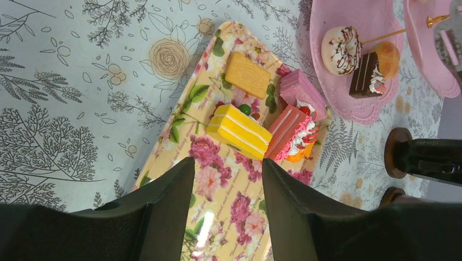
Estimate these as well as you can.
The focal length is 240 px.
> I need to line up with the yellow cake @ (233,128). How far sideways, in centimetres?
0.3cm right
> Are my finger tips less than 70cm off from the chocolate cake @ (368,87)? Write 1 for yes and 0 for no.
1
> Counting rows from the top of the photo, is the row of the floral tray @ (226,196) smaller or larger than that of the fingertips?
larger
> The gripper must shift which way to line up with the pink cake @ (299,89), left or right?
right
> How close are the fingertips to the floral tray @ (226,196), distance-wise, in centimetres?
approx. 12.6cm
